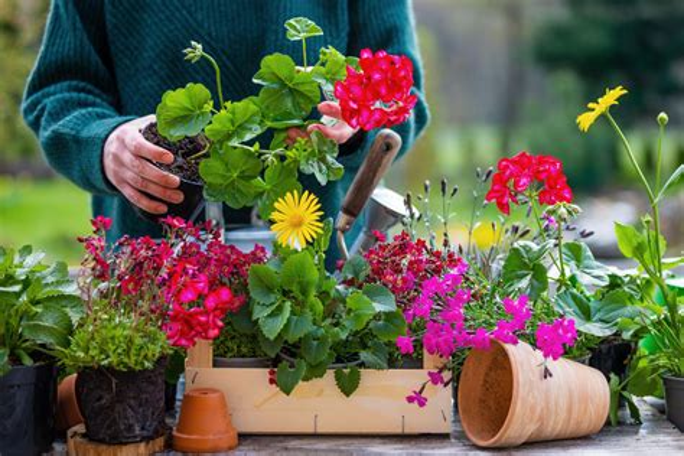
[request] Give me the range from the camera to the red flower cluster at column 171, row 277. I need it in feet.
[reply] 5.9
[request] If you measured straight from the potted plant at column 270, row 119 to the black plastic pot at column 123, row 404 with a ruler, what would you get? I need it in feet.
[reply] 1.3
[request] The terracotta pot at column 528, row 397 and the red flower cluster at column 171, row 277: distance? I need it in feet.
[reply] 1.4
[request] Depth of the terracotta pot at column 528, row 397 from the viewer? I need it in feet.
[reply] 5.8
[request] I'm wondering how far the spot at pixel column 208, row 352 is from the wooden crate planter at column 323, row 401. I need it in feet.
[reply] 0.5
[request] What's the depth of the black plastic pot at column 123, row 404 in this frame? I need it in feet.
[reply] 5.8
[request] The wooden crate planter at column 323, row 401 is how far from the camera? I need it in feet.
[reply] 6.1
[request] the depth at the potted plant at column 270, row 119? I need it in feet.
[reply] 6.1
